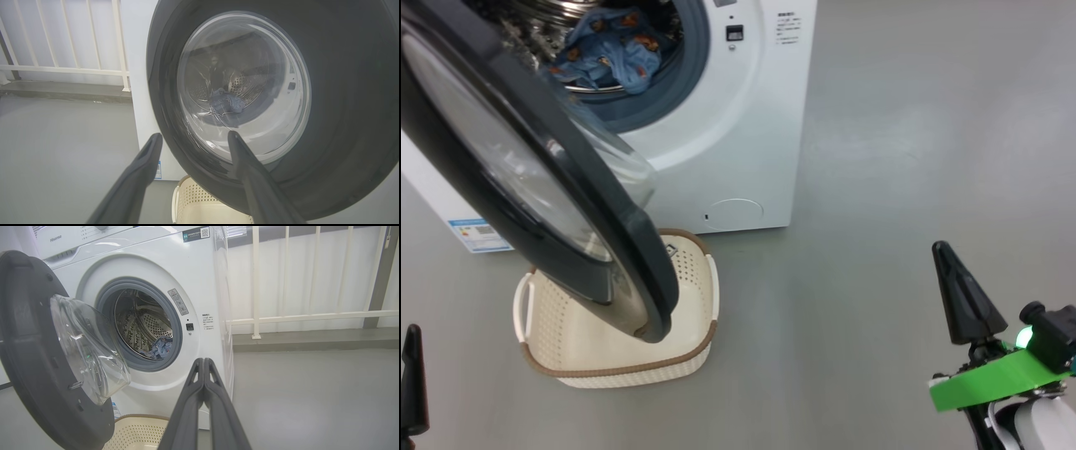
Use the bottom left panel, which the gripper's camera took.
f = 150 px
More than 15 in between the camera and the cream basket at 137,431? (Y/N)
Y.
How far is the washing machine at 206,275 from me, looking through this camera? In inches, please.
Its depth is about 15.4 in.
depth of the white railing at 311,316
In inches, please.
Close to 47.7 in.
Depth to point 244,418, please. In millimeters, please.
695 mm from the camera.
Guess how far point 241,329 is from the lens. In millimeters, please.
The depth is 1463 mm.
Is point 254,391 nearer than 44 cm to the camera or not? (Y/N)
N.
